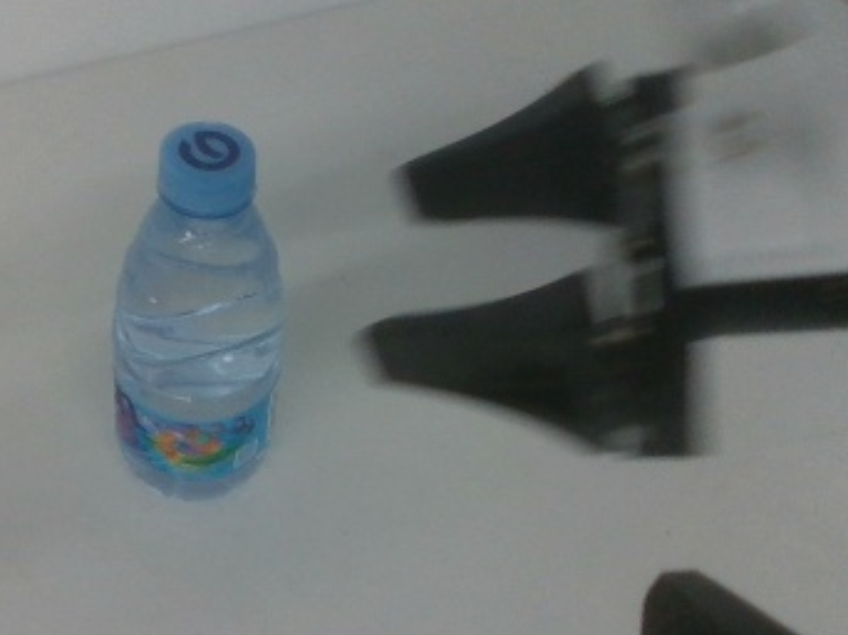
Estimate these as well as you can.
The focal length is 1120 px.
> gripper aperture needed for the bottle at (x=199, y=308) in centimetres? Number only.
5.9
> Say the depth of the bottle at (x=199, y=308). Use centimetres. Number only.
37.5
